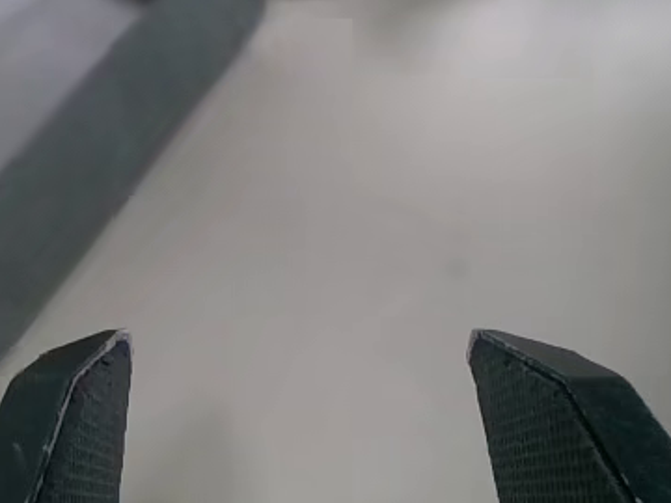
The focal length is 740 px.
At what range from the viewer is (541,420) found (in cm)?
8.3

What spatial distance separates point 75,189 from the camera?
0.164m

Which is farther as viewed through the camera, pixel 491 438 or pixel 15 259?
pixel 15 259

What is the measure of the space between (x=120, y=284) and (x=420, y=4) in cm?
14.2

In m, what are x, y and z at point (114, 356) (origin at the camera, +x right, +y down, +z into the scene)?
(-0.029, 0.014, 0.093)

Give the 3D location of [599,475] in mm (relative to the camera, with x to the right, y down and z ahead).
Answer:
(24, 21, 70)

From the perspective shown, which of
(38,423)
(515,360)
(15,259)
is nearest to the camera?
(38,423)

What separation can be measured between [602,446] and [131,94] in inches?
5.63

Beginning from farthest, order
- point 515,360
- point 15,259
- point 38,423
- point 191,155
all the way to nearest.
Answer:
point 191,155, point 15,259, point 515,360, point 38,423

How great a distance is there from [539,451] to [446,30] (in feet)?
0.608

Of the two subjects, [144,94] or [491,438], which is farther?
[144,94]

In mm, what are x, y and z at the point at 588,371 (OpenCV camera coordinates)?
(27, 13, 82)

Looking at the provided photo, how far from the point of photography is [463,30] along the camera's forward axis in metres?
0.245

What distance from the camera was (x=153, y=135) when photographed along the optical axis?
7.40 inches

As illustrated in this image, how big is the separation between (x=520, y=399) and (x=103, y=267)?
0.373 feet

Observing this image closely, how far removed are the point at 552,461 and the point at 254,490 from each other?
7.0cm

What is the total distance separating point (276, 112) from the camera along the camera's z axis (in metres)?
0.212

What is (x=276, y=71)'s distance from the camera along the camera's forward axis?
0.730 ft

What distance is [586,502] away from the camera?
72 mm

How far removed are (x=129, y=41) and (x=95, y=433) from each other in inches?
4.89

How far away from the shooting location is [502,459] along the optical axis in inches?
3.79

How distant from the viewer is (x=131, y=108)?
0.179 meters
